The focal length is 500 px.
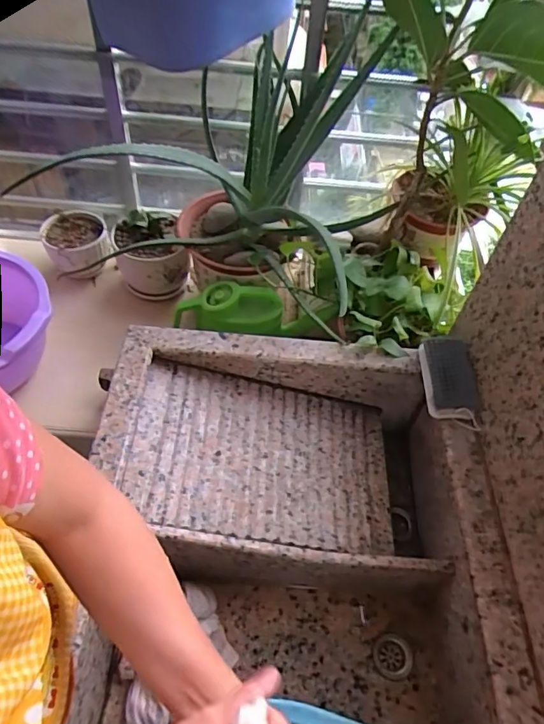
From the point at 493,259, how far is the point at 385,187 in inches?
16.57

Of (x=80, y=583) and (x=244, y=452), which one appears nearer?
(x=80, y=583)

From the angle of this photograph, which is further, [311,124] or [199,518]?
[311,124]

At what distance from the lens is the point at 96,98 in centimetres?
98.9

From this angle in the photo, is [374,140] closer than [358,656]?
No

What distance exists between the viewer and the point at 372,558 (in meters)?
0.702

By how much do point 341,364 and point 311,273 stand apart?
29.1cm

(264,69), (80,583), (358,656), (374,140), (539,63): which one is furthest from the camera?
(374,140)

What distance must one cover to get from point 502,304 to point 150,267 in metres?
0.694

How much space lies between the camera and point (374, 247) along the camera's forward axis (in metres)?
1.047

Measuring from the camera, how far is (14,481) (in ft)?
1.015

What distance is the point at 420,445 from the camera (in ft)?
2.862

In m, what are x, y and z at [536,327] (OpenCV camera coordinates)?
(0.317, -0.042, 0.599)

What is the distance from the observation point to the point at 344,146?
1062 millimetres

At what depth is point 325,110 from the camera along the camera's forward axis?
0.772m

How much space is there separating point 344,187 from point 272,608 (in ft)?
2.826

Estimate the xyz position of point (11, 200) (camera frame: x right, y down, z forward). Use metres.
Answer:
(-0.617, -0.382, 1.182)

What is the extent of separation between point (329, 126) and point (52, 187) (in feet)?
2.233

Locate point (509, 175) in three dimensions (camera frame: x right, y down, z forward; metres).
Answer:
(0.407, -0.319, 0.857)

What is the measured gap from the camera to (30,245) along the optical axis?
1.204 meters

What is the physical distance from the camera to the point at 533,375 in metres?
0.596

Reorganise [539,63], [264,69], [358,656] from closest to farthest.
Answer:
[539,63] < [358,656] < [264,69]

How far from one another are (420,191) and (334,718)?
861 millimetres
